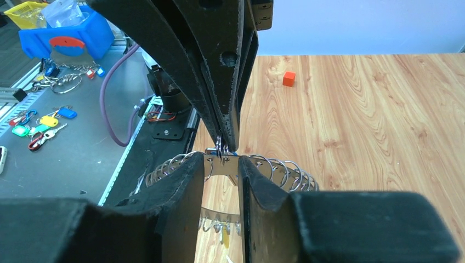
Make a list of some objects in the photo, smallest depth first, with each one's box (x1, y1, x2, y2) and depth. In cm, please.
red-handled scissors: [28, 132, 47, 152]; 53.7 cm
key with plastic tag: [12, 125, 30, 137]; 56.0 cm
key with plastic tag: [28, 124, 50, 136]; 56.0 cm
key with plastic tag: [40, 116, 59, 127]; 57.1 cm
key with plastic tag: [58, 108, 77, 119]; 58.6 cm
orange cube: [282, 72, 296, 87]; 58.6 cm
clear plastic bag: [41, 0, 86, 28]; 70.5 cm

